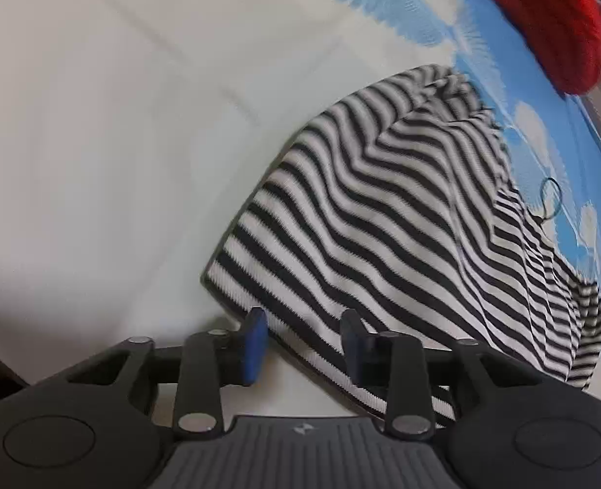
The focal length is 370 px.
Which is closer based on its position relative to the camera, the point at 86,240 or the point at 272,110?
the point at 86,240

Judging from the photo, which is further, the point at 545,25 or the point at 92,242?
the point at 545,25

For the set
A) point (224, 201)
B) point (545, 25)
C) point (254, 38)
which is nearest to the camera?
point (224, 201)

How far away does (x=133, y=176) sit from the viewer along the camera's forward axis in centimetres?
18.1

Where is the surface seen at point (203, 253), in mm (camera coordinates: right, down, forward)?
(-53, 5, 195)

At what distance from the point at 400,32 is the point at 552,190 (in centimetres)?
39.6

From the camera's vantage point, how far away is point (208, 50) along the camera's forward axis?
21.7cm

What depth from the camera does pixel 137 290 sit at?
17.2cm

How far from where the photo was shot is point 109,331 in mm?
161

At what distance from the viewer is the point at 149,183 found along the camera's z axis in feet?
0.61

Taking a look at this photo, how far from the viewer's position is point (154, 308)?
0.573 feet

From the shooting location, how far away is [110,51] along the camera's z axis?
181 millimetres

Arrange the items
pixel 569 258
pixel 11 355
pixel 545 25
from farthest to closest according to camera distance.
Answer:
pixel 545 25 > pixel 569 258 > pixel 11 355

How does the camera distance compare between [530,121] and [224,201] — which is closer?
[224,201]

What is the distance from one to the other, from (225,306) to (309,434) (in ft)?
0.47

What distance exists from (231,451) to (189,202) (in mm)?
161

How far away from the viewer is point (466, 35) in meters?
0.45

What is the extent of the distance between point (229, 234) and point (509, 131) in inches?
17.99

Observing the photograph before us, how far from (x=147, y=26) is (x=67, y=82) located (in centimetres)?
6.9

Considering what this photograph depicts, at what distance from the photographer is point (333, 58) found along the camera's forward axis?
27.8 cm

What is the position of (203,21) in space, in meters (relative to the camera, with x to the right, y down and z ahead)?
(-0.070, -0.158, 0.219)

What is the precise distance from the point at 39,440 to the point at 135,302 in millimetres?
129

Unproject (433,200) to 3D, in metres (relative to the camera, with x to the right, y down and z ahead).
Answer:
(0.084, -0.027, 0.218)
